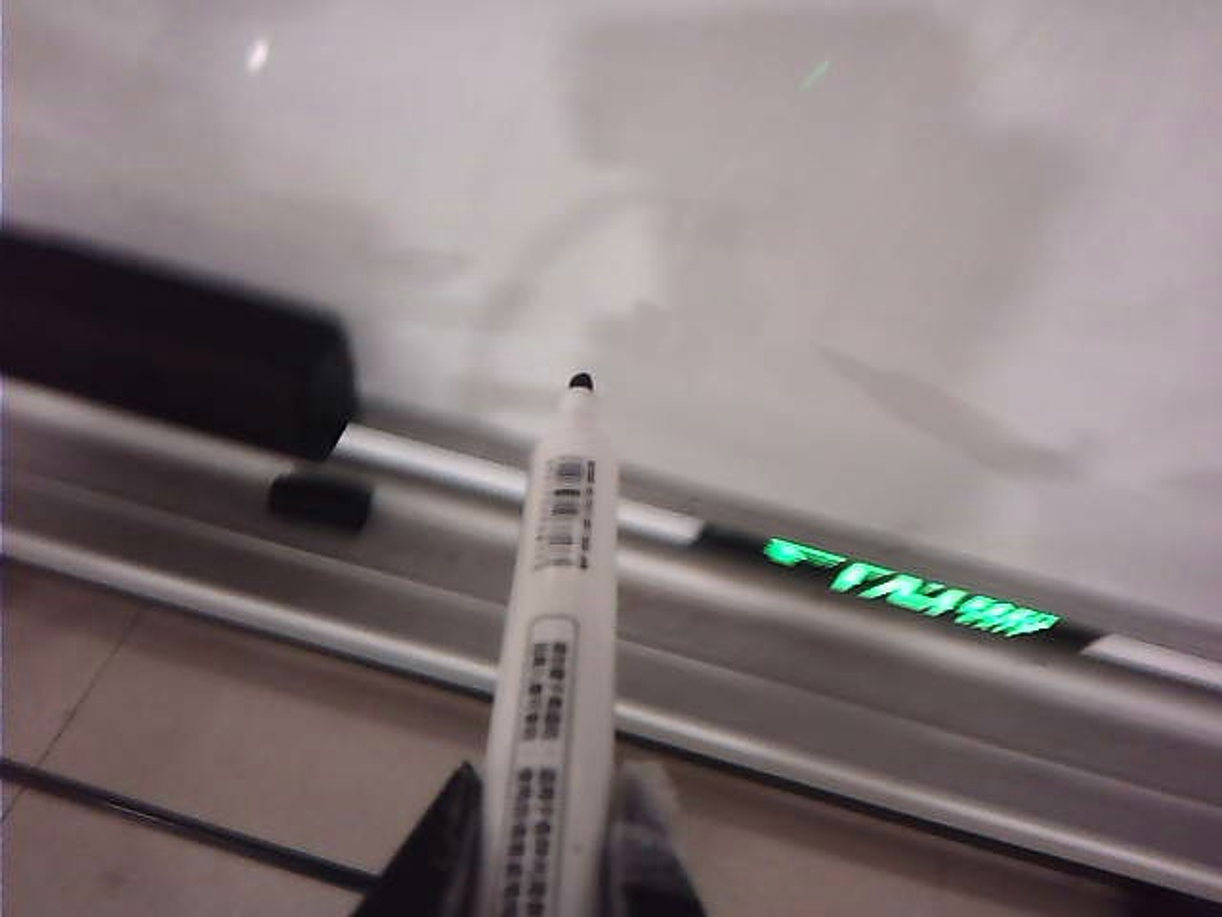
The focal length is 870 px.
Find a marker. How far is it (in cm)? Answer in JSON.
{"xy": [548, 763], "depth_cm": 9.0}
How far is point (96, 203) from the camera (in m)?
0.255
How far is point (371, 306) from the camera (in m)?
0.261
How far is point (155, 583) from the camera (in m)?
0.287
